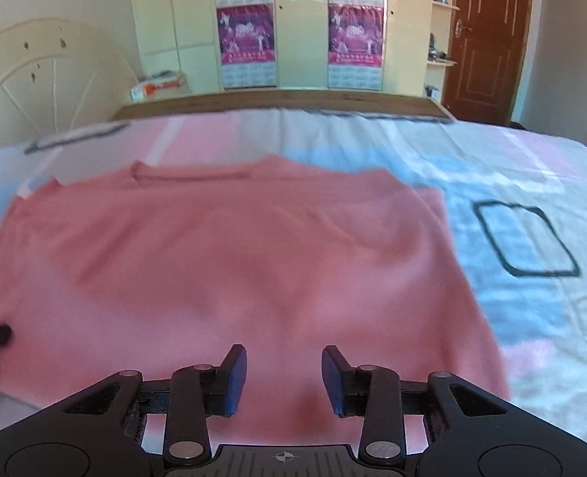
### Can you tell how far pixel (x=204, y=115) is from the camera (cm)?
51.2

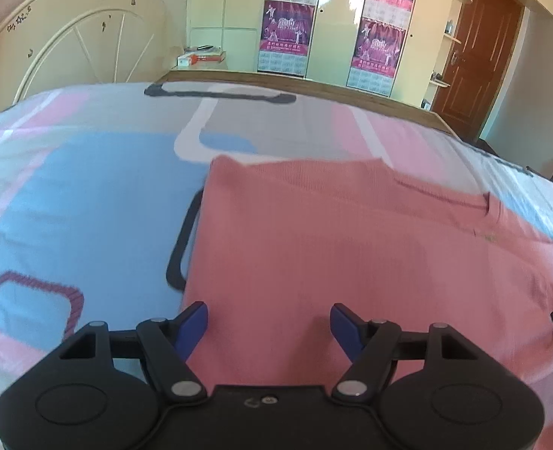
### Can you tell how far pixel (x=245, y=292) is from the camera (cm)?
16.9

